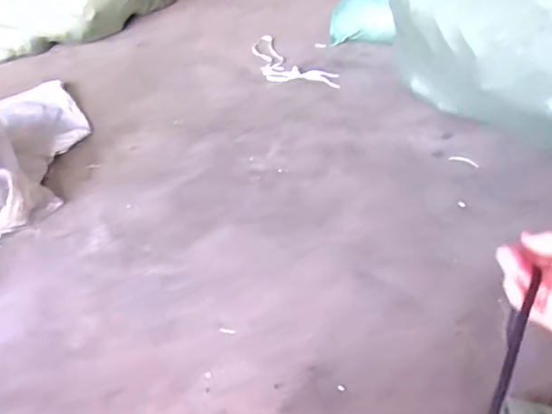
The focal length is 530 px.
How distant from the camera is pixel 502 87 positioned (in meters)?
1.117

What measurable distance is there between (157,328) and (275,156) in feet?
1.827

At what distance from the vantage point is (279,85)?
1.608 metres

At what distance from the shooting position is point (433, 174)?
46.79 inches

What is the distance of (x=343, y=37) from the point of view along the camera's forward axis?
177.4 cm

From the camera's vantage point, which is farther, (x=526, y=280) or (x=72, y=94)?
(x=72, y=94)

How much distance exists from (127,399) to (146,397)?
0.031 meters

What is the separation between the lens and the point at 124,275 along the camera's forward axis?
3.481 feet

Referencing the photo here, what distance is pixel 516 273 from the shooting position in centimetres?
46.2

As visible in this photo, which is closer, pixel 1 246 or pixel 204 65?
pixel 1 246

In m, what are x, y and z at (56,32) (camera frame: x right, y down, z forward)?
(-0.774, -0.618, 1.877)

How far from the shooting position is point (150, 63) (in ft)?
5.947

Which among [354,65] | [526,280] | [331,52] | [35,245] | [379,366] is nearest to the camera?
[526,280]

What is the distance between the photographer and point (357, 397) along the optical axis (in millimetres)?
830

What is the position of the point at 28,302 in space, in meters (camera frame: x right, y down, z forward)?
(-0.482, 0.186, 1.035)

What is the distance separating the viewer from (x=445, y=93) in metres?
1.266

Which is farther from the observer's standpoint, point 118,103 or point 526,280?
point 118,103

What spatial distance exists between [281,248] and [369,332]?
24.8cm

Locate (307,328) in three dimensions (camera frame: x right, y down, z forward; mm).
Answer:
(54, 210, 919)

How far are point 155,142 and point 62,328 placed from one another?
551 mm

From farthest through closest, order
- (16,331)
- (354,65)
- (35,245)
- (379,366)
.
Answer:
(354,65), (35,245), (16,331), (379,366)

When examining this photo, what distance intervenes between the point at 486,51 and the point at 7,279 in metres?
1.093

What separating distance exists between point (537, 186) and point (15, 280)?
117.6 centimetres
